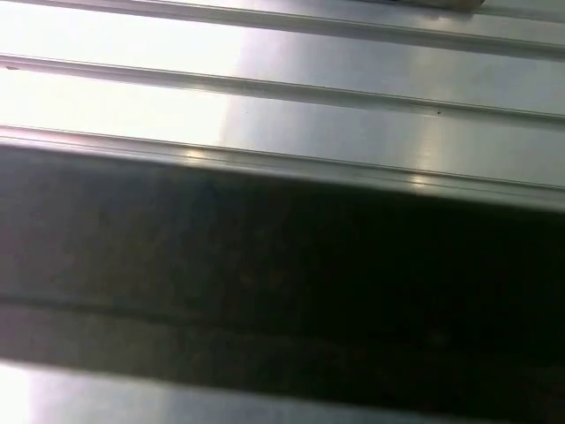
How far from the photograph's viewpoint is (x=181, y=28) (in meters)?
0.198

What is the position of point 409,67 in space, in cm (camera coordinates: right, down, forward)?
(7.2, -8.5, 19.8)

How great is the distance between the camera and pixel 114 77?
19.8 centimetres

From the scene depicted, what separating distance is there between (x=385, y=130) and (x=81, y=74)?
0.177 m

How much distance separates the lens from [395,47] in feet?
0.650

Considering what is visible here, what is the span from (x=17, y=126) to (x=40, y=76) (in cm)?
3.2

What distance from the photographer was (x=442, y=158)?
7.74 inches

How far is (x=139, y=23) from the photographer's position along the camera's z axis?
0.198 meters

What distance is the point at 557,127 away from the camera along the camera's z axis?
7.76 inches

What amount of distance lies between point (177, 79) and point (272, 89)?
0.178 ft

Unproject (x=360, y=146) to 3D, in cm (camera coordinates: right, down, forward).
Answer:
(4.4, -4.0, 19.7)

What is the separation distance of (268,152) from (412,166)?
81 millimetres

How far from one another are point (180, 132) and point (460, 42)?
0.168 meters

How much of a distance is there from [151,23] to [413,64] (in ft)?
0.499

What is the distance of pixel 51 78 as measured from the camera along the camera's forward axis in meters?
0.198

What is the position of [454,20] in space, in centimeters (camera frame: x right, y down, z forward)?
(9.9, -11.2, 19.8)

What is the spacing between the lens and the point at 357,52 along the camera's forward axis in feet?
0.649

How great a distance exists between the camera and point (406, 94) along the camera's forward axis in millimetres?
197
